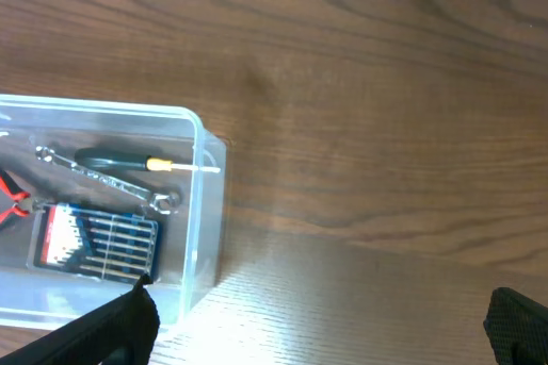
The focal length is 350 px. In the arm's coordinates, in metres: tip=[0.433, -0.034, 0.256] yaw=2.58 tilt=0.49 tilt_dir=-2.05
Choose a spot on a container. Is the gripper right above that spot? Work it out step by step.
Container: pixel (36, 298)
Going straight down, the gripper lands at: (332, 239)
Gap right in the picture: about -0.309 m
Gap up in the picture: about -0.063 m
Picture right, in the arm's axes = (cos(yaw), sin(yaw)) = (cos(2.58), sin(2.58)) = (-0.846, 0.533)
Picture up, in the arm's axes = (-sin(yaw), cos(yaw)) = (-0.533, -0.846)
Move = gap right * picture right + gap up * picture up = -0.309 * (-0.846, 0.533) + (-0.063) * (-0.533, -0.846) = (0.295, -0.111) m
New position = tip + move = (0.433, -0.034) + (0.295, -0.111) = (0.728, -0.145) m
Length of the move = sqrt(0.295^2 + (-0.111)^2) = 0.315 m
Lined up (within 0.02 m)? 0.315 >= 0.02, so no
